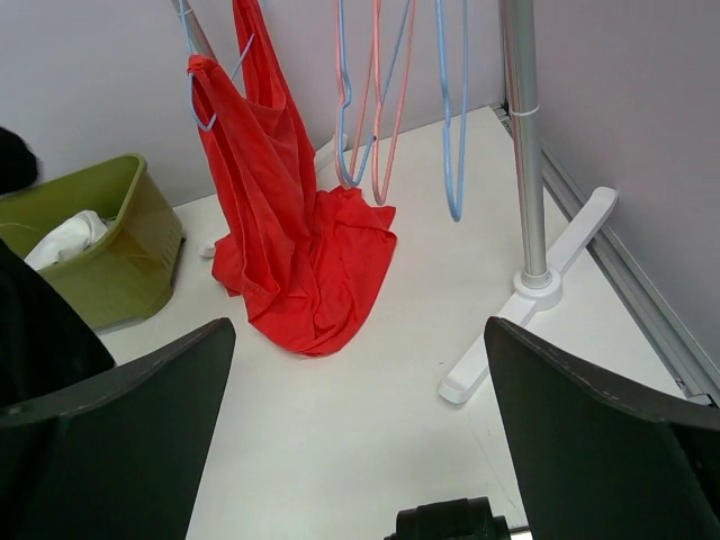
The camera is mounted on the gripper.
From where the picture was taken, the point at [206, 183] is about 95.0 cm away.
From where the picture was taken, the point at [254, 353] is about 61.7 cm away.
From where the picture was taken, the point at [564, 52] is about 63.2 cm away.
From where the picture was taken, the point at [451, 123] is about 85.7 cm away.
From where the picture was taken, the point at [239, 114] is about 48.7 cm away.
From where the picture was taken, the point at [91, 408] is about 7.5 cm away.
